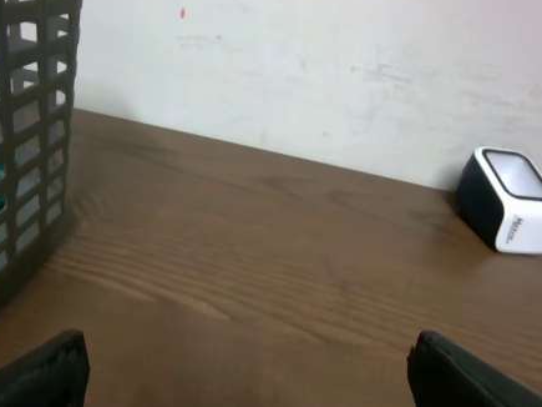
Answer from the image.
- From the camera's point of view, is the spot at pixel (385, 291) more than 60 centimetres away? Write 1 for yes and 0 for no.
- 0
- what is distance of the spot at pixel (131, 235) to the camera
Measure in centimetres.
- Maybe 38.6 centimetres.
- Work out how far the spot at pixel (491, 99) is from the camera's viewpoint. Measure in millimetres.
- That's 559 millimetres.
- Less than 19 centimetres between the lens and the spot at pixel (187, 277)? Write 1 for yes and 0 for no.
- 0
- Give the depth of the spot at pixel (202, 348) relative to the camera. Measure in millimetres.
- It's roughly 293 millimetres from the lens.
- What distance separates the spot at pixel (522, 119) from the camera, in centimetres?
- 56.8 centimetres, roughly.
